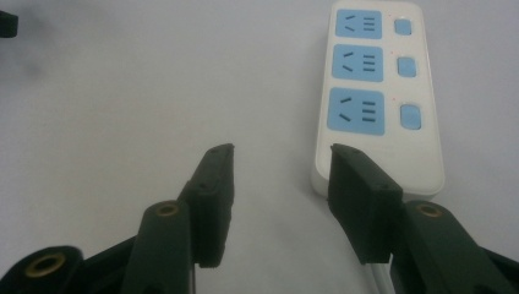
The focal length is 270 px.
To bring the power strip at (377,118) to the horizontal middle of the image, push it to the left.
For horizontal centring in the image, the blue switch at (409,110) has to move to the left.
